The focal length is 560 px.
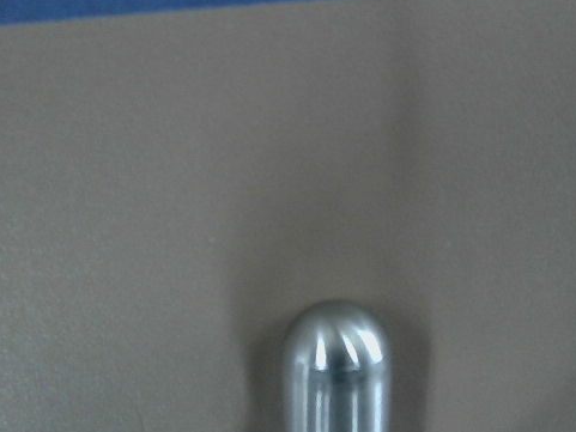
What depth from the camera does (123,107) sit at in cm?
11.6

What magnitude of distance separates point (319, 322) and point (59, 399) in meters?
0.070

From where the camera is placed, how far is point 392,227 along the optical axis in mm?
125

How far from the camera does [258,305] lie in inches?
5.20

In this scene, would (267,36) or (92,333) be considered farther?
(92,333)

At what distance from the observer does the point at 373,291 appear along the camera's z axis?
0.428ft

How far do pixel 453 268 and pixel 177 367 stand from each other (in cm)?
7.1

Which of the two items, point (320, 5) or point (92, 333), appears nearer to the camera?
point (320, 5)

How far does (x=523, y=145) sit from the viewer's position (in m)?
0.118

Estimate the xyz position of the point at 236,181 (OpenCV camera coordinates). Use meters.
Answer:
(-0.011, -0.008, 0.122)

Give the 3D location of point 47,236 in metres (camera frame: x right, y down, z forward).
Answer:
(-0.054, 0.005, 0.126)

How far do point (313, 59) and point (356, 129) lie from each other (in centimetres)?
1.7

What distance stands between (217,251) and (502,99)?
70 mm

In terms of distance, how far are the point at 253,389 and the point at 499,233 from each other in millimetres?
71

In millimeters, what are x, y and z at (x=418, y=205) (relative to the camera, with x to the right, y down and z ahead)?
(29, -2, 123)

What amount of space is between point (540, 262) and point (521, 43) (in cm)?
5.0

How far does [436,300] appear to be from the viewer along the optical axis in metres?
0.131

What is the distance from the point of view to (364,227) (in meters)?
0.125

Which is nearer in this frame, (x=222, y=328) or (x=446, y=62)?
(x=446, y=62)

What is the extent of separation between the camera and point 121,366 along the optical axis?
5.44 inches

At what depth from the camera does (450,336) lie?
13.5 centimetres
